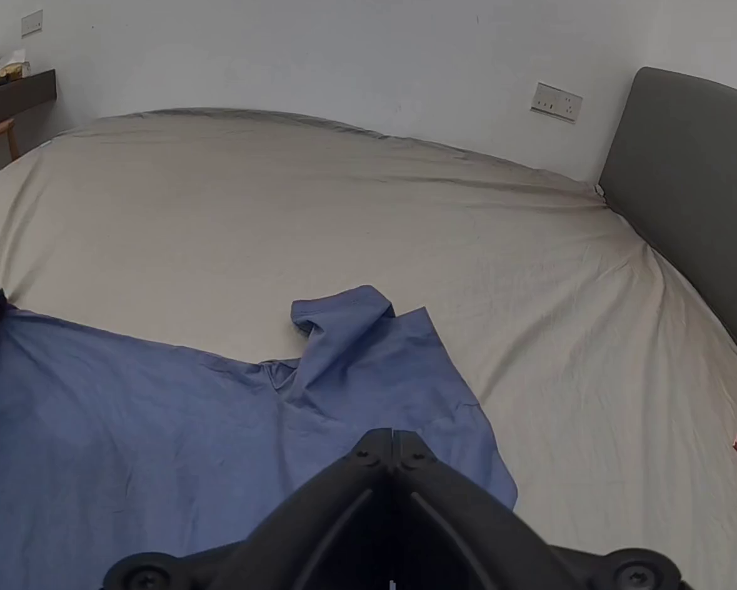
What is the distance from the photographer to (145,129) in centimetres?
92.7

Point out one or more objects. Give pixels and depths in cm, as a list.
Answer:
- shirt (147, 453): 24.8 cm

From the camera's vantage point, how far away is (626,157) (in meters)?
0.92

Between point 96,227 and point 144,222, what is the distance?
0.09 meters

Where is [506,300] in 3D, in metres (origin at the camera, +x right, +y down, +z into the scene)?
(0.198, 0.008, 0.486)

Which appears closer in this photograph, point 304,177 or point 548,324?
point 548,324

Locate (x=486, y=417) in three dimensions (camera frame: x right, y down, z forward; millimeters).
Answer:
(117, 124, 331)

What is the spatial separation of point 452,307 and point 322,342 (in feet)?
0.64

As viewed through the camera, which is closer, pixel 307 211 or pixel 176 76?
pixel 307 211

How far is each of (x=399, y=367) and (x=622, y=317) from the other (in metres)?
0.42

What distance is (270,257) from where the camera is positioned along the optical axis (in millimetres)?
487

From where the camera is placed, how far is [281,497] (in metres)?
0.24

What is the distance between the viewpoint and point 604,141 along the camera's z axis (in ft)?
3.40

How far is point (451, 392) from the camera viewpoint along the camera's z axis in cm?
33.6

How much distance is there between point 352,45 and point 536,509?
1.21m

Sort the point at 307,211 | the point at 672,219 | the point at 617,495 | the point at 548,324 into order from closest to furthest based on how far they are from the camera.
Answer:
1. the point at 617,495
2. the point at 548,324
3. the point at 307,211
4. the point at 672,219

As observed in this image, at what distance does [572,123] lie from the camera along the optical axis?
1019 millimetres

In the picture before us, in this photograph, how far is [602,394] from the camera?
14.35 inches
